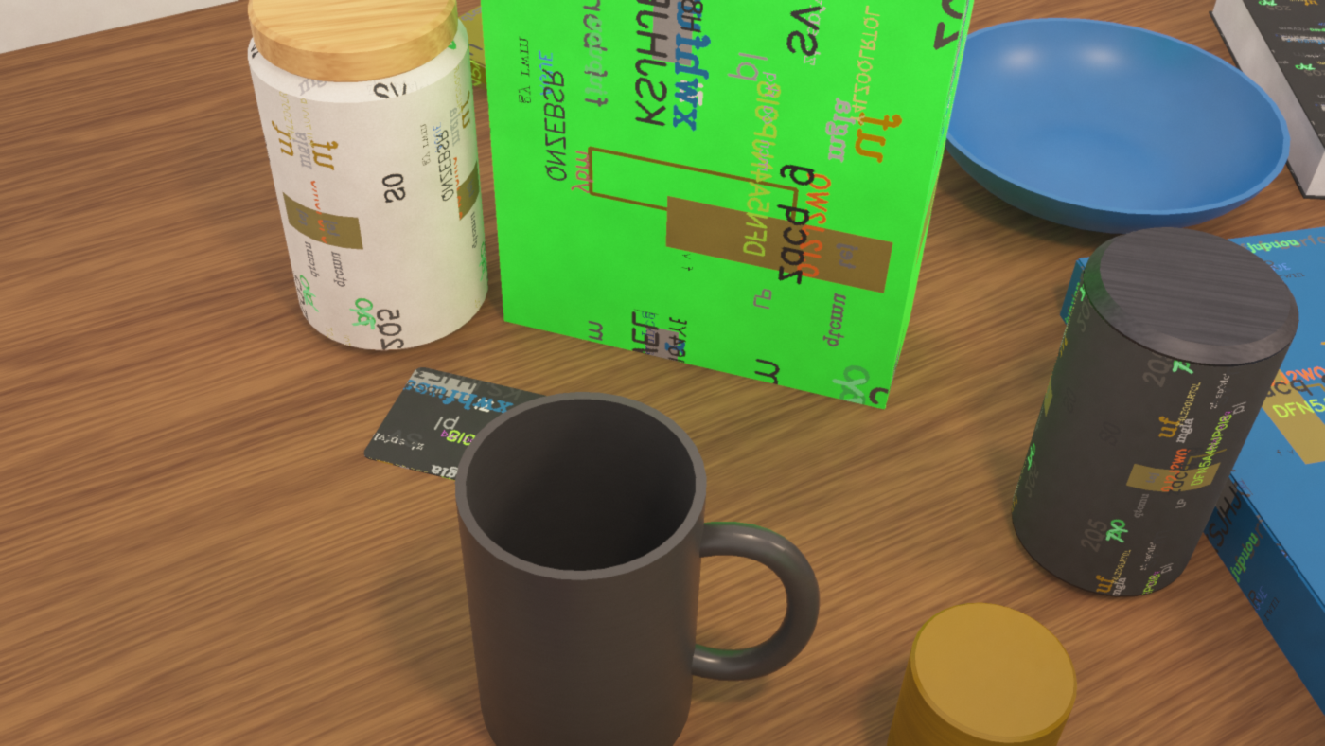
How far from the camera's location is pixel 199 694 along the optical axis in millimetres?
447

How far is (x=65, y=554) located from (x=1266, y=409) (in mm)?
450

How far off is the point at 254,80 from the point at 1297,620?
41.8 centimetres

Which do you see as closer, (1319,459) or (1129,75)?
(1319,459)

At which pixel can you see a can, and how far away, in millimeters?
(1149,406), 420 millimeters

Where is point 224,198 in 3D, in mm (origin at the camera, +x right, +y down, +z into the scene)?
(-210, -84, 645)

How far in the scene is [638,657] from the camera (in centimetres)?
38.5

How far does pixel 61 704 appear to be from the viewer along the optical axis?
443 mm

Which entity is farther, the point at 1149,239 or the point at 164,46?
the point at 164,46

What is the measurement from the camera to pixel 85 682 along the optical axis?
450mm

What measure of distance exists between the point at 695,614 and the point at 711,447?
135mm

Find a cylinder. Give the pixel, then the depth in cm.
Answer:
[983,682], 39.5 cm

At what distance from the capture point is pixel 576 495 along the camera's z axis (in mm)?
432

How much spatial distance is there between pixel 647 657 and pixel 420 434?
18.3cm

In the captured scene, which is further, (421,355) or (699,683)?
(421,355)

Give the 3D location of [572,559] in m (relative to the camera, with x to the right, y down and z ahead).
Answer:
(-0.030, 0.063, 0.454)

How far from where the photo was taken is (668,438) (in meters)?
0.397

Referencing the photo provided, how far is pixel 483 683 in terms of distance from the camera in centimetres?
41.9

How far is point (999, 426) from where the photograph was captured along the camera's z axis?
1.796ft
